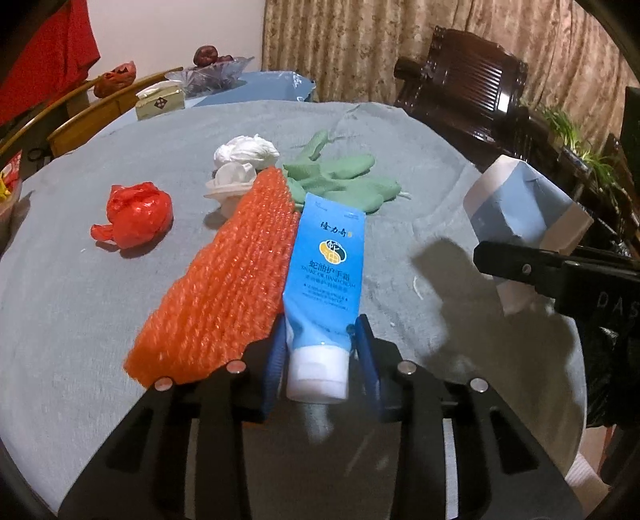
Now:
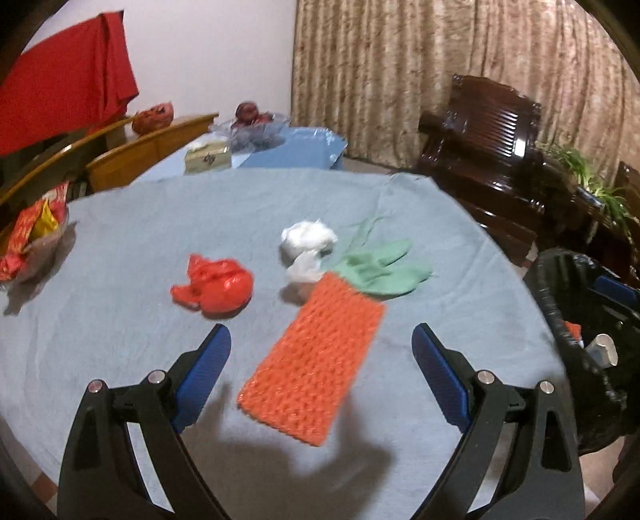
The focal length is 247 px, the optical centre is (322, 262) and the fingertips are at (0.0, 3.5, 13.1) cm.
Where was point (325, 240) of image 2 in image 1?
[262, 153]
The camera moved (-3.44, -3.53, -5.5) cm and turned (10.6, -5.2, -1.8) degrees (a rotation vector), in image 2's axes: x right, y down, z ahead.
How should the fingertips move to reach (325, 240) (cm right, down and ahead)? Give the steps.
Same point in image 1: (262, 153)
Lens distortion: too large to triangulate
Depth by eye ~ 27.3 cm
Right of the camera = (x - centre x) * depth / focal length = (325 - 322) * 27.3 / 247 = 0.3 cm
Down from the camera = (y - centre y) * depth / focal length = (240 - 262) * 27.3 / 247 = -2.4 cm
From the fingertips = (right, down, depth) - fingertips = (0.3, -2.4, 27.3) - (0.0, 3.5, 13.1) = (0.3, -5.9, 14.2) cm
Would the fingertips close on that exact spot? no
